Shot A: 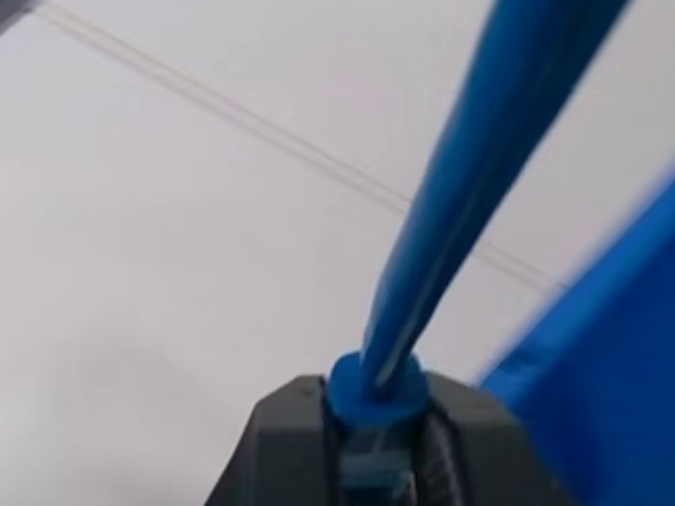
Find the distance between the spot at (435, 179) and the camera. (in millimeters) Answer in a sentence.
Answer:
It's 62 mm away.
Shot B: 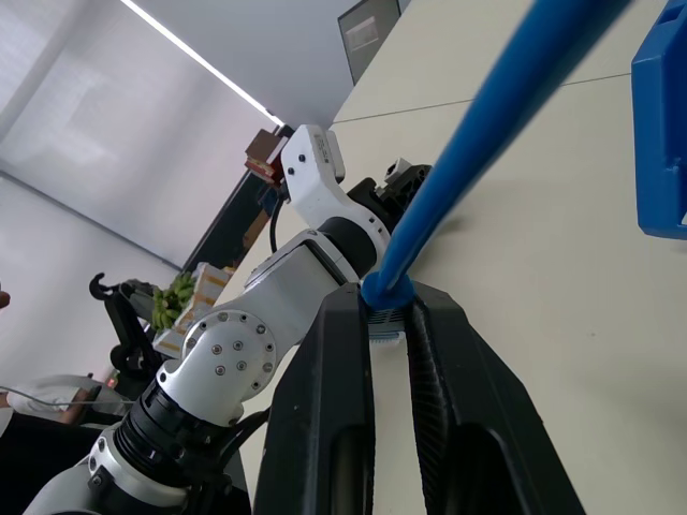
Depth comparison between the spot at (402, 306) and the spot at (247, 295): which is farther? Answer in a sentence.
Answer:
It's the spot at (247, 295).
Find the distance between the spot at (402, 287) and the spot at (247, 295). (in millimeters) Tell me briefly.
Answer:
About 165 mm.
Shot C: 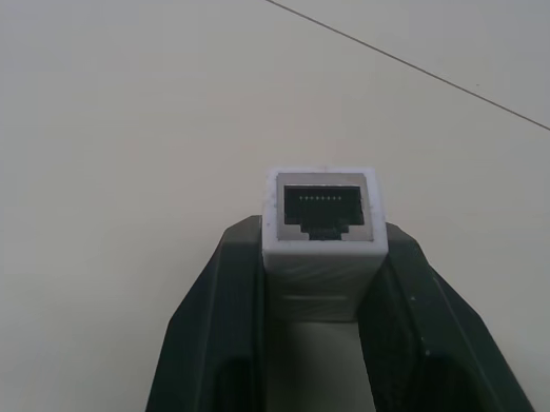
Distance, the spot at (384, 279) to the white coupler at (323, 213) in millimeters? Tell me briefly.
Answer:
About 15 mm, straight-line.
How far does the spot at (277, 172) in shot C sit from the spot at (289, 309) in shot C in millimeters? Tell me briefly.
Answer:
Roughly 28 mm in a straight line.
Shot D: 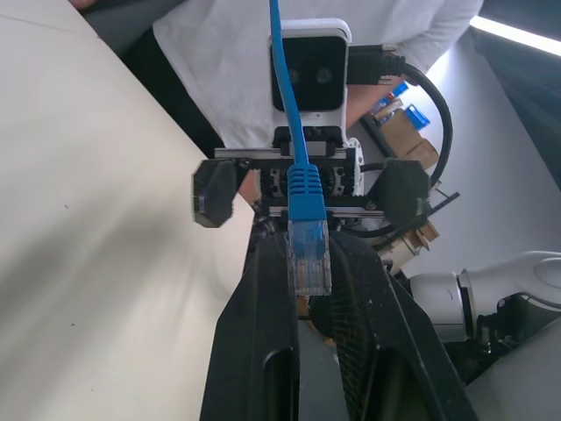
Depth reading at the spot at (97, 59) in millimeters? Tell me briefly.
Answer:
Somewhere near 525 mm.
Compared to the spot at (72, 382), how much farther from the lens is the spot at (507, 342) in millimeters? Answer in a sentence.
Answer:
Depth difference is 81 mm.
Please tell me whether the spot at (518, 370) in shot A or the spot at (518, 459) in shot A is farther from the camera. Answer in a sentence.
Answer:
It's the spot at (518, 370) in shot A.
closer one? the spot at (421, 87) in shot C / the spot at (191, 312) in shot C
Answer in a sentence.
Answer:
That's the spot at (191, 312) in shot C.
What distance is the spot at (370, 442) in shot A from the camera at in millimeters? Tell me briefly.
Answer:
Estimated at 87 mm.
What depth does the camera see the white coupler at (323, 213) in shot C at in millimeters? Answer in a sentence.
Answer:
Its depth is about 73 mm.
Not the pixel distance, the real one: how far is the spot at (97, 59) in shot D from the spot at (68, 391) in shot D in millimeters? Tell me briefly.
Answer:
About 496 mm.
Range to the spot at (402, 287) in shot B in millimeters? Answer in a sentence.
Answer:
It's roughly 85 mm from the lens.
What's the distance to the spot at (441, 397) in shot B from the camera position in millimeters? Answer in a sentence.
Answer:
Its depth is about 63 mm.
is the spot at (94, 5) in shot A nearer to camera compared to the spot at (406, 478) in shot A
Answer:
Nope.
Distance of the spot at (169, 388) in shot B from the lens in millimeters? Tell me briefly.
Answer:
Roughly 229 mm from the viewpoint.
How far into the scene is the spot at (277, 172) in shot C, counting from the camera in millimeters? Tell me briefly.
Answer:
Estimated at 75 mm.
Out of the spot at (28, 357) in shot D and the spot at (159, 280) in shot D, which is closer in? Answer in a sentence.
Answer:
Pretty sure it's the spot at (28, 357) in shot D.
